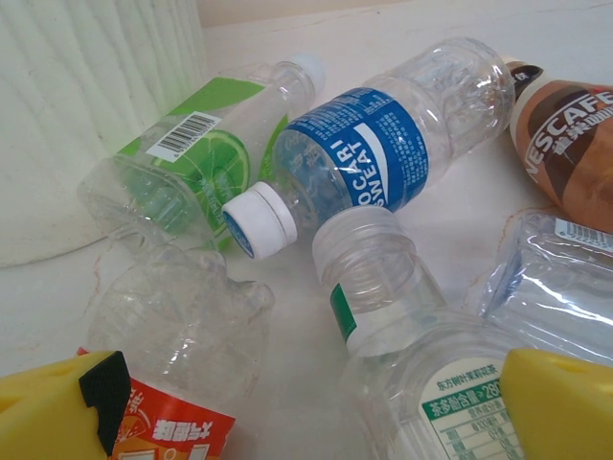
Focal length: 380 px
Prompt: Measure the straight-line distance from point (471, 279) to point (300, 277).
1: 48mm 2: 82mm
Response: 2

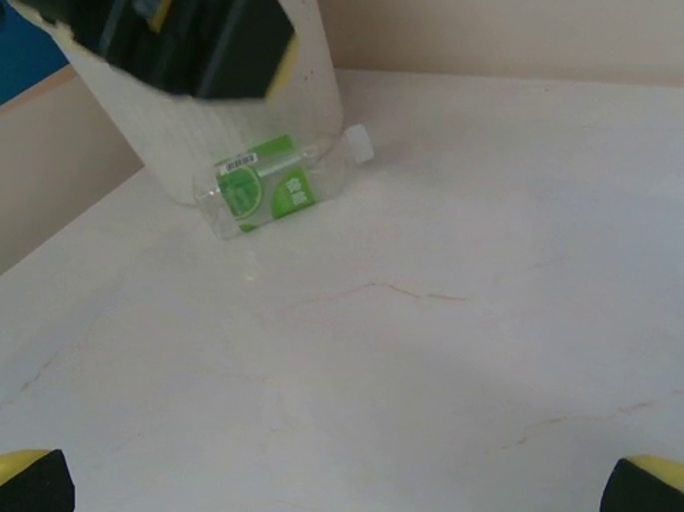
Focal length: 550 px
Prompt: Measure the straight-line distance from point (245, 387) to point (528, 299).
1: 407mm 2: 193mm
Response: 2

